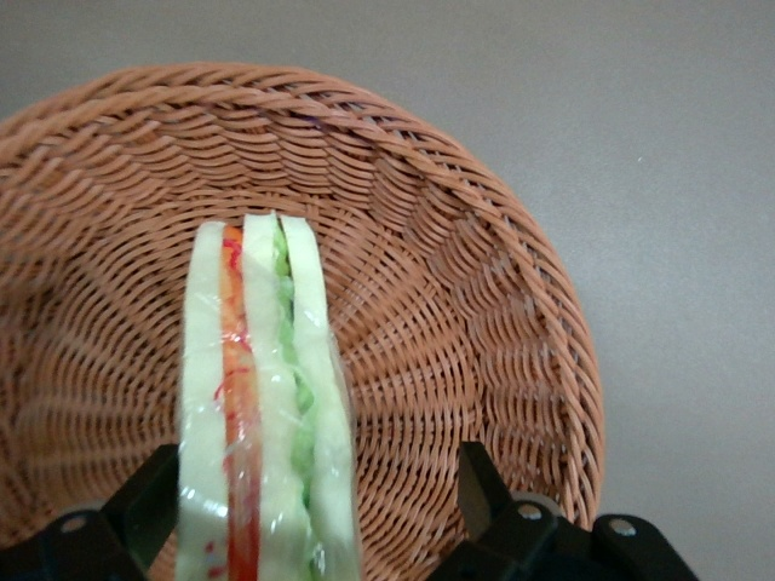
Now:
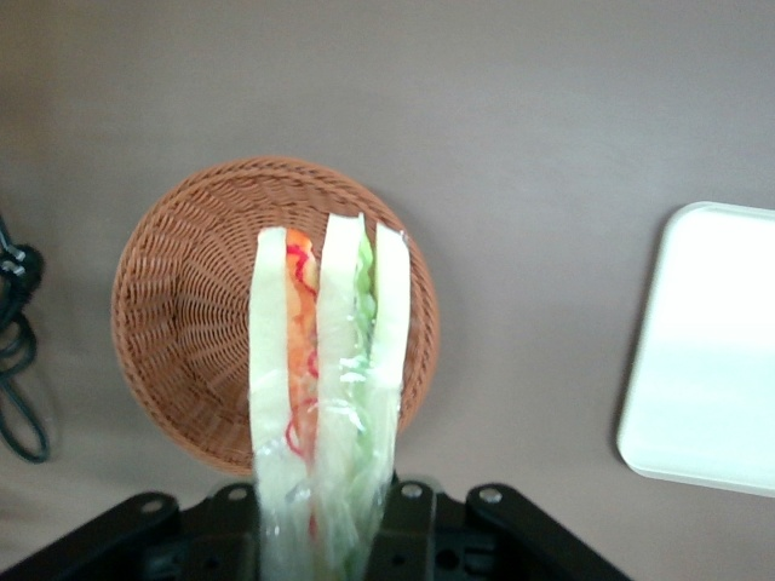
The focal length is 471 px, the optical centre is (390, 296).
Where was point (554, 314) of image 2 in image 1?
[745, 499]
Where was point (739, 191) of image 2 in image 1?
out of view
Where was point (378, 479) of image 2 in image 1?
moved
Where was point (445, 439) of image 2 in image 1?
out of view
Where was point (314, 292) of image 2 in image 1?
moved
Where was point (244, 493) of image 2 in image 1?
on the gripper
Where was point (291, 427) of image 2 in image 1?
moved
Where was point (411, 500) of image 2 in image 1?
on the gripper
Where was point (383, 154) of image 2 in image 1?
[518, 149]
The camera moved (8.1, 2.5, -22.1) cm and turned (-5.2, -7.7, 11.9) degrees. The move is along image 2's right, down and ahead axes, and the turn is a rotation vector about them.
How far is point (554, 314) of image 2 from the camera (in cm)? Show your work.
In image 1: (745, 499)
Lens distortion: small
With the camera's turn undone = (745, 499) rotated by (5.2, 7.7, -11.9) degrees = (878, 382)
Parallax in x = 878 − 554 = 324 px
Pixels from centre = 878 − 390 = 488 px
Depth = (focal length × move right − pixels from centre × move ahead) ÷ parallax = (471 × 8.1 − 488 × (-22.1)) ÷ 324 = (3815.1 − (-10784.8)) ÷ 324 = 14599.9 ÷ 324 = 45.1 cm
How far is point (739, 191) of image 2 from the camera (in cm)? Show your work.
In image 1: out of view, so can't triangulate
Estimated depth ≈ 42.1 cm
